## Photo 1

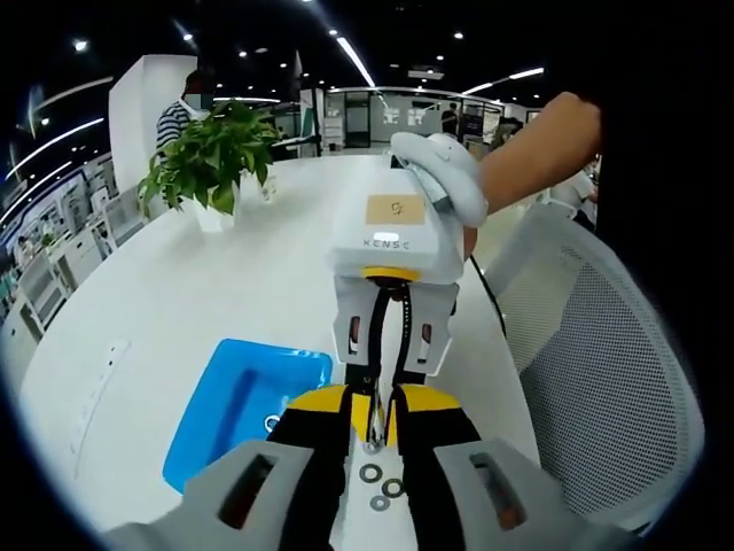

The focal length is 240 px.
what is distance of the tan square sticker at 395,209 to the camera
3.9 inches
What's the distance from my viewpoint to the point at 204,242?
20.0 inches
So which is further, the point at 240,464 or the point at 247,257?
The point at 247,257
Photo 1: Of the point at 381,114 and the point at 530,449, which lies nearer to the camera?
The point at 530,449
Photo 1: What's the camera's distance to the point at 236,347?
8.4 inches
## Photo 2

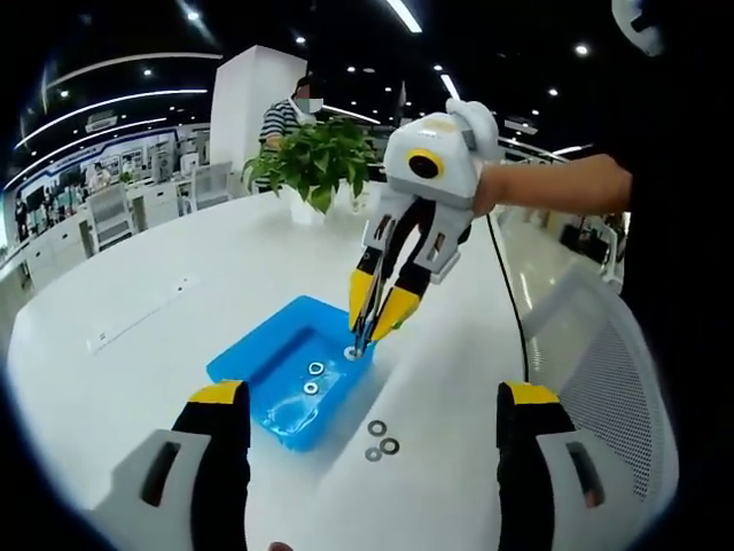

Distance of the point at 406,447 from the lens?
7.7 inches
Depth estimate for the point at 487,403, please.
9.5 inches
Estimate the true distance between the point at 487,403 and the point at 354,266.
14.6 inches
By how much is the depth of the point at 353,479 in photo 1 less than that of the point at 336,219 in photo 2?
25.6 inches
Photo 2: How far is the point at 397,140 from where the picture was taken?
6.0 inches
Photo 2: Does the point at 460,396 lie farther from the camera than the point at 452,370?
No
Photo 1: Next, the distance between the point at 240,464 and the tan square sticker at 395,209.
4.2 inches
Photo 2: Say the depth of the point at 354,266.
20.4 inches
